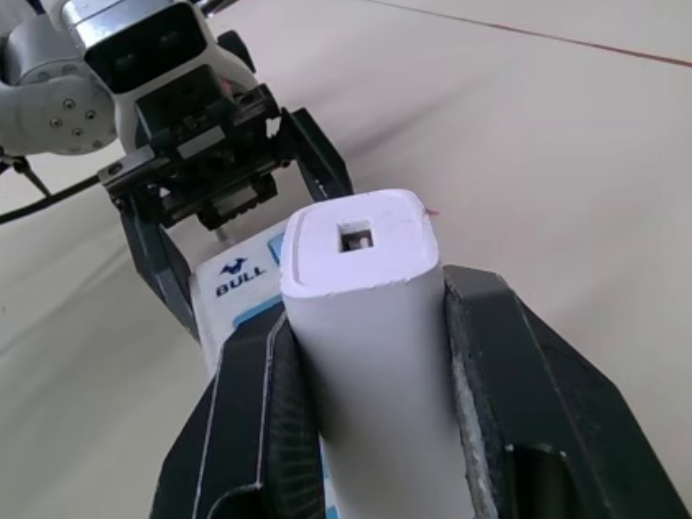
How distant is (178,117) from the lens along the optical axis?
0.251 meters

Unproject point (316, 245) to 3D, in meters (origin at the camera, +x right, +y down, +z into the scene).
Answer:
(-0.004, -0.002, 0.093)

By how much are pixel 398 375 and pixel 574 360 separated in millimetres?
24

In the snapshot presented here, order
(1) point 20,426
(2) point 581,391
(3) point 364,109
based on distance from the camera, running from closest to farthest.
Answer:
(2) point 581,391 < (1) point 20,426 < (3) point 364,109

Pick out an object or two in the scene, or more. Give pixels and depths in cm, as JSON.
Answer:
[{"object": "white charger", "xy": [367, 363], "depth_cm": 8.5}]

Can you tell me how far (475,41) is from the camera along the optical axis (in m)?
0.397

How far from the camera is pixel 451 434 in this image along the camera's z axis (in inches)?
3.58

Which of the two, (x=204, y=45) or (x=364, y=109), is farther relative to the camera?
(x=364, y=109)

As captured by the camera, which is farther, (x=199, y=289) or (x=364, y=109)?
(x=364, y=109)

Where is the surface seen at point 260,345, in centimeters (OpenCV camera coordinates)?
(-1.1, 1.1, 7.9)

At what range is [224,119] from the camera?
0.247 m

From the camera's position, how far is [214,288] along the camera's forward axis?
22.6cm

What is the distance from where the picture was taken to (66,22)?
21.6 cm

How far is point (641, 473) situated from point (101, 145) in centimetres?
30.3

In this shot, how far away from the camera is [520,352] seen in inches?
2.77

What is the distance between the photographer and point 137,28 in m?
0.212

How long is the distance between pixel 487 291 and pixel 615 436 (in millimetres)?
24
